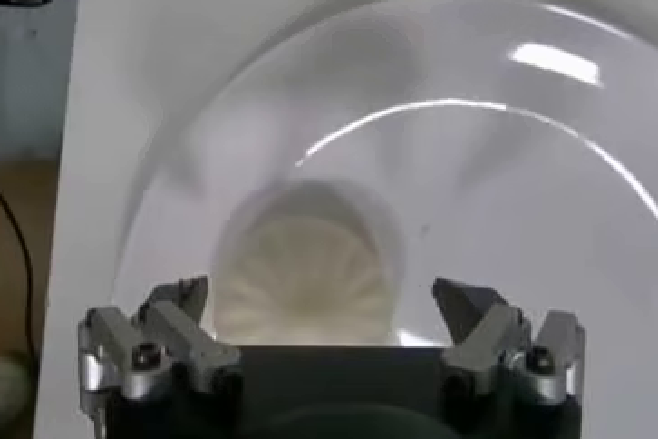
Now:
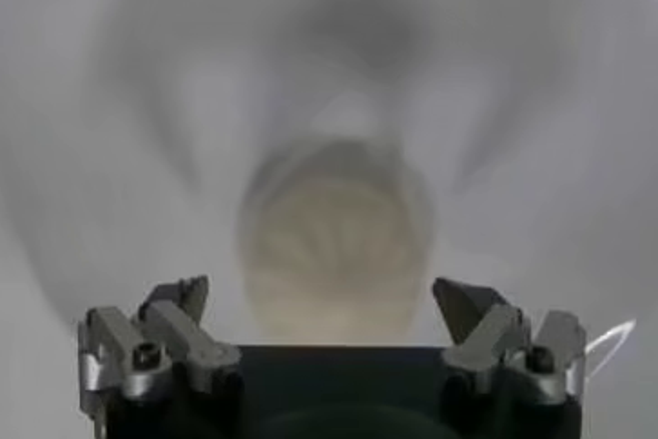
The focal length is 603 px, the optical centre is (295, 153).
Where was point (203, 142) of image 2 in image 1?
hidden
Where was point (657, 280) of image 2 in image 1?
out of view
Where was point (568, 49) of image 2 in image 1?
[654, 276]
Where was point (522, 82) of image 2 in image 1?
[612, 309]
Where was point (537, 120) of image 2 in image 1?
[630, 346]
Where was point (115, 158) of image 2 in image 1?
hidden
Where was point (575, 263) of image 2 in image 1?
out of view
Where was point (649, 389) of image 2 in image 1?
out of view
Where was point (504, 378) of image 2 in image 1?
on the gripper
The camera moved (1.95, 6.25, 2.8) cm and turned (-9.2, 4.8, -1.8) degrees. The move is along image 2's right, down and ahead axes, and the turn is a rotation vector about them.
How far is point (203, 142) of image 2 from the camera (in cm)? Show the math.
Same point in image 1: hidden, so can't triangulate
Estimated depth ≈ 26.4 cm
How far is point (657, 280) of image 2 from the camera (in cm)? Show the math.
Same point in image 1: out of view, so can't triangulate
Estimated depth ≈ 28.4 cm
